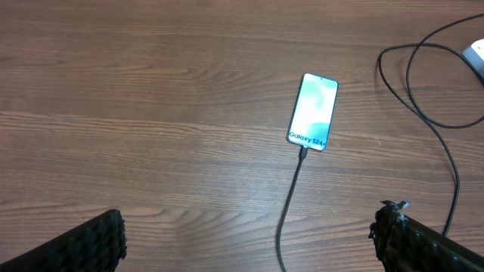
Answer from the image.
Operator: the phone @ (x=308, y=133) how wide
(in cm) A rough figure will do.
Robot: Roughly 7cm.
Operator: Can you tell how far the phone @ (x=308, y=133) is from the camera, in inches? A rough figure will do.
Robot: Estimated at 19in.
